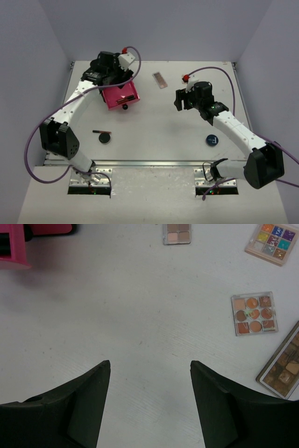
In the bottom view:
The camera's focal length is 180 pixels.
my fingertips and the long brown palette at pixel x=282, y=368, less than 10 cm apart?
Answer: nope
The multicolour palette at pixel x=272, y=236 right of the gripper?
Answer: yep
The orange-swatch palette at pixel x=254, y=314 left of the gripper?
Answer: nope
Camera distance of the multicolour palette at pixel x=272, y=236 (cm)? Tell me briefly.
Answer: The depth is 32.6 cm.
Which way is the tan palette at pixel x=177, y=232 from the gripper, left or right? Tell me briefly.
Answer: Pretty sure it's right.
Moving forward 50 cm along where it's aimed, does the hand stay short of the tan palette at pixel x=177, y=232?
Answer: nope
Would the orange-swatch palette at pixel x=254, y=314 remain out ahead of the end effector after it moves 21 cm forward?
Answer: nope
